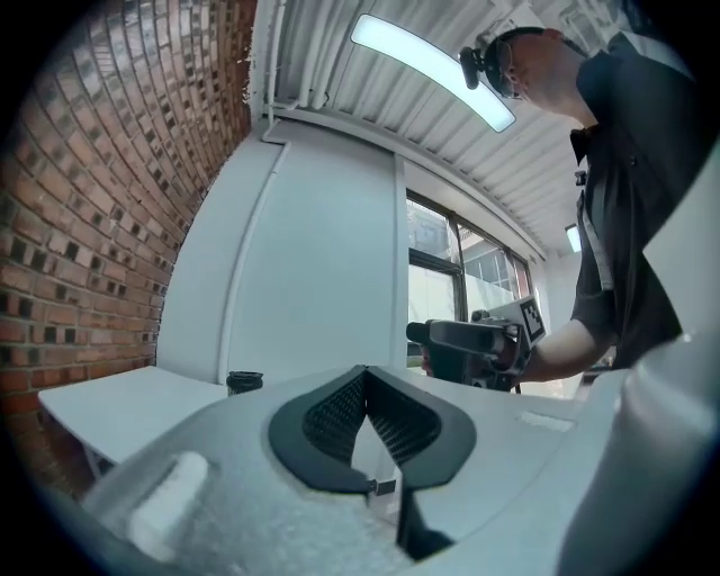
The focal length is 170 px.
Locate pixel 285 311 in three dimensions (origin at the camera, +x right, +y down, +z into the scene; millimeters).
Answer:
(-401, 135, 815)

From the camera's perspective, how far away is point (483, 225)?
7.324ft

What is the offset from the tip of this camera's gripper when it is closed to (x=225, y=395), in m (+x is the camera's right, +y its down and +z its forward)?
(-0.587, 0.412, 0.408)

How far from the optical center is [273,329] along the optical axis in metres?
0.775

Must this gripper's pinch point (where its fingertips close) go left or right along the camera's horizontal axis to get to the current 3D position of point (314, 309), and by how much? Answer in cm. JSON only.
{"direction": "left", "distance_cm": 26.8}

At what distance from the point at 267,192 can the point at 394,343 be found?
1.199m

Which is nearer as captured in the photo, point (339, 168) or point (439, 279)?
point (339, 168)

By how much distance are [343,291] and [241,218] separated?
73.6 centimetres

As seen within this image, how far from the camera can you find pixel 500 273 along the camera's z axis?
2402 millimetres

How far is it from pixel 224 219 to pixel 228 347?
2.287 feet

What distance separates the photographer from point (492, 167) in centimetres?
154.1

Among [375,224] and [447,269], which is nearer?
[375,224]

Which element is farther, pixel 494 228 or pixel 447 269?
pixel 494 228

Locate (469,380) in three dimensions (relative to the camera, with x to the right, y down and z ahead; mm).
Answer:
(143, 130, 188)

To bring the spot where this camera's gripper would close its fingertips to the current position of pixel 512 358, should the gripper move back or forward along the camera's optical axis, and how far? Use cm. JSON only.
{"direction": "forward", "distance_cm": 5.1}

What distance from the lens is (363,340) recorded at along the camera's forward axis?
36.51 inches

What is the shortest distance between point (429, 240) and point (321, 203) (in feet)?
4.193

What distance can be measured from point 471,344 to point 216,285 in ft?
3.351

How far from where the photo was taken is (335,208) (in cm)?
105.3

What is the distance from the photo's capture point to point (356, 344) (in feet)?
2.972

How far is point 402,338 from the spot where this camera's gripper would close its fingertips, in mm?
938

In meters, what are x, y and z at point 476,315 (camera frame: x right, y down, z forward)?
(0.173, 0.047, 0.230)

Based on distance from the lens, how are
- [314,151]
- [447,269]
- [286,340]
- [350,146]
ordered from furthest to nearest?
[447,269], [350,146], [314,151], [286,340]

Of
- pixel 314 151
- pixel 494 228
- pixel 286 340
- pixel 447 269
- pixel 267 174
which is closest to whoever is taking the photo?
pixel 286 340

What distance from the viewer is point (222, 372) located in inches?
24.27

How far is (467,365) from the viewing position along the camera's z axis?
196 mm

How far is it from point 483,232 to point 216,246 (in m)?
3.206
